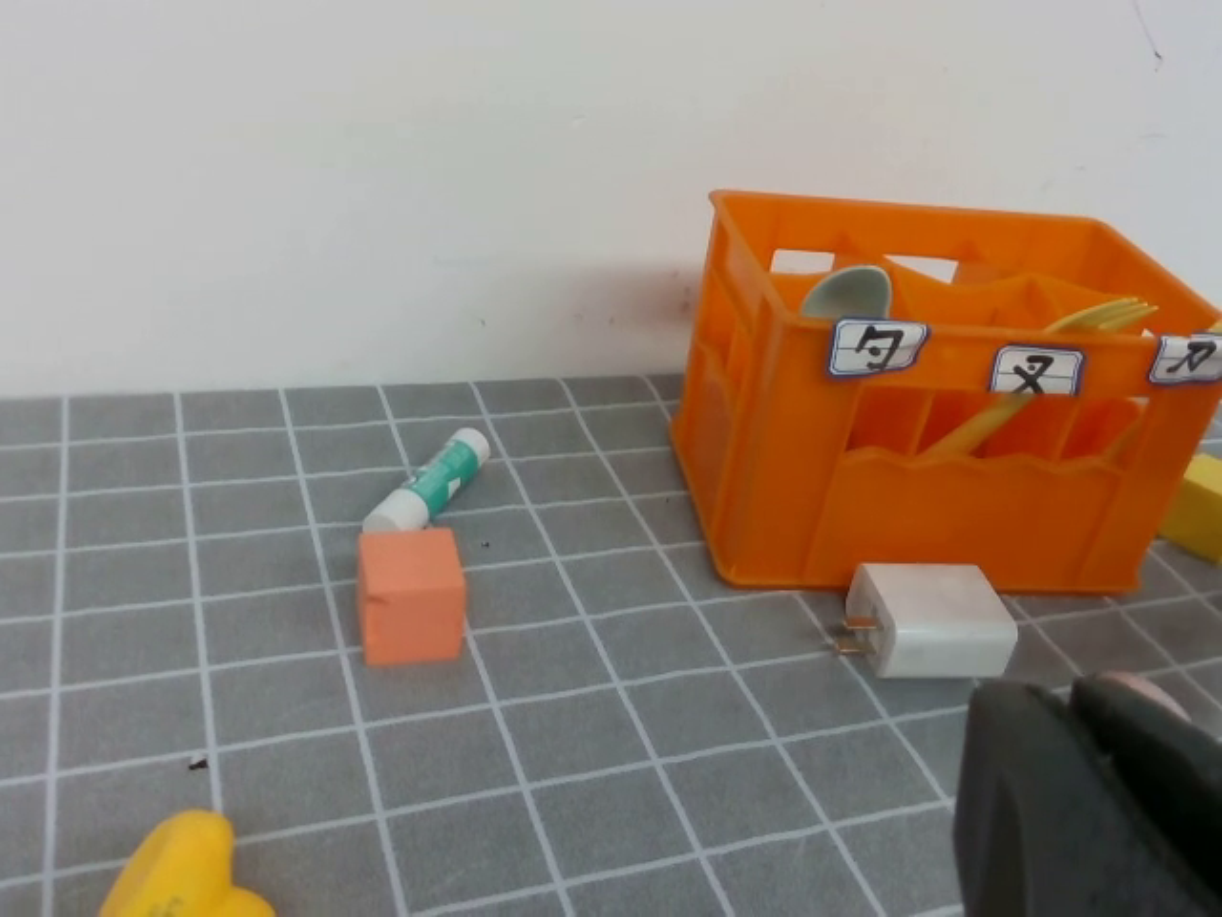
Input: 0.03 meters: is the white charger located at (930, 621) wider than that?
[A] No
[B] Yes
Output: [B] Yes
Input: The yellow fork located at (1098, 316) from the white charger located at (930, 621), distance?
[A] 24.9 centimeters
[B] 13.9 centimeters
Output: [B] 13.9 centimeters
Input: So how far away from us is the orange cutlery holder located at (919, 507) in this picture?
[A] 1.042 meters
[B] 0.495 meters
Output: [B] 0.495 meters
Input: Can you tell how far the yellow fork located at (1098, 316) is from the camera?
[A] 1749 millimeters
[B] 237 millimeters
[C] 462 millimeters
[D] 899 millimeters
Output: [C] 462 millimeters
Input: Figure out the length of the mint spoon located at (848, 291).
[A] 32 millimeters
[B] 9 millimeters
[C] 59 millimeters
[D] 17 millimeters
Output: [A] 32 millimeters
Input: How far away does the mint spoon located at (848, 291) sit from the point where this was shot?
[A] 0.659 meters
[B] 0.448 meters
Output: [B] 0.448 meters
